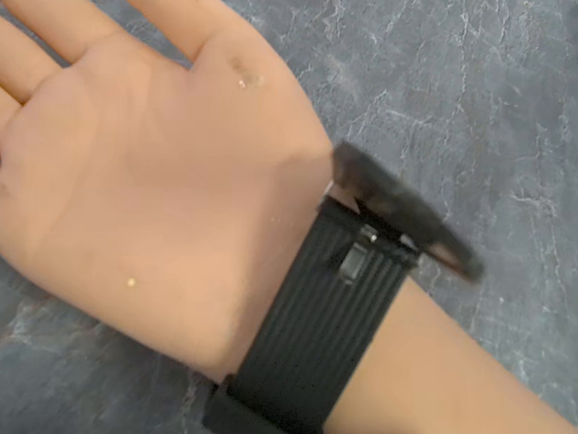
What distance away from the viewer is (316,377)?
0.358ft

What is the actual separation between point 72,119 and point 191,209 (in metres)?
0.040

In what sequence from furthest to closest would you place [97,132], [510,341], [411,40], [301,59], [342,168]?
1. [411,40]
2. [301,59]
3. [510,341]
4. [97,132]
5. [342,168]

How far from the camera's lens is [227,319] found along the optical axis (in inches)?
4.68

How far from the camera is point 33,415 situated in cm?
13.5

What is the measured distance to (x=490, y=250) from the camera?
0.196m

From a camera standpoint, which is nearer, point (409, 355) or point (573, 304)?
point (409, 355)

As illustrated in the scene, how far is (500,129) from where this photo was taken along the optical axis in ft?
0.752

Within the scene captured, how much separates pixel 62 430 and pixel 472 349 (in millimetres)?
113

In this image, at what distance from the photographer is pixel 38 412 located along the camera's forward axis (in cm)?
13.6

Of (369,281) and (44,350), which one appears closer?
(369,281)

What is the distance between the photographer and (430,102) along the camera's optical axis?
0.742 ft

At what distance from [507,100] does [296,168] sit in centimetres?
16.4

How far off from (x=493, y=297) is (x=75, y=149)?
0.156 m

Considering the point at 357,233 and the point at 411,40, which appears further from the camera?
the point at 411,40

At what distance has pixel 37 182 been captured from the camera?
0.416 ft

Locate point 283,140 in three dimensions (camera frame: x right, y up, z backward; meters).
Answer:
(-0.001, 0.019, -0.127)

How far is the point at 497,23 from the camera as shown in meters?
0.266

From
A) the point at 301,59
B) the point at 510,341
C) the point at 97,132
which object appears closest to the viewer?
the point at 97,132

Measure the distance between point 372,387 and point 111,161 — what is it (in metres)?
0.086

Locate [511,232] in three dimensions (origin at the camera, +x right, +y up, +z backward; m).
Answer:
(0.096, -0.006, -0.203)

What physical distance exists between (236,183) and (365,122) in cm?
10.3

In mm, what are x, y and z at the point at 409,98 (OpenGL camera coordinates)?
(58, 52, -224)
